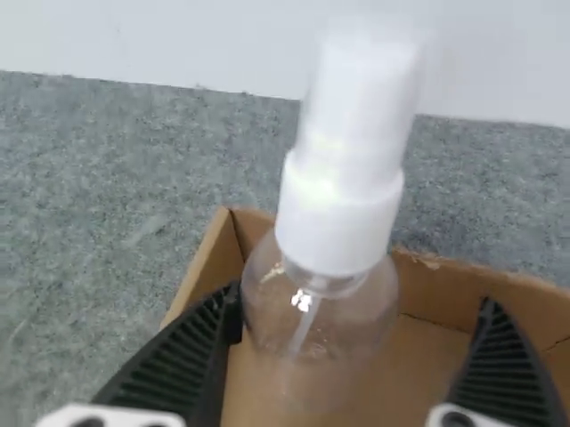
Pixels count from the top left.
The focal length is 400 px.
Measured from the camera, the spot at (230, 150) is 26 cm away.
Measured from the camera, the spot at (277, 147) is 26 cm away.
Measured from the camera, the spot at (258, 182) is 25 cm away.
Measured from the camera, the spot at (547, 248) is 22 cm away.
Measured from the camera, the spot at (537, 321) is 17 cm away.
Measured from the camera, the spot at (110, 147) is 26 cm away.
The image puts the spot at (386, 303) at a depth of 10 cm.
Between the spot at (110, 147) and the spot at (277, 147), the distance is 11 cm.
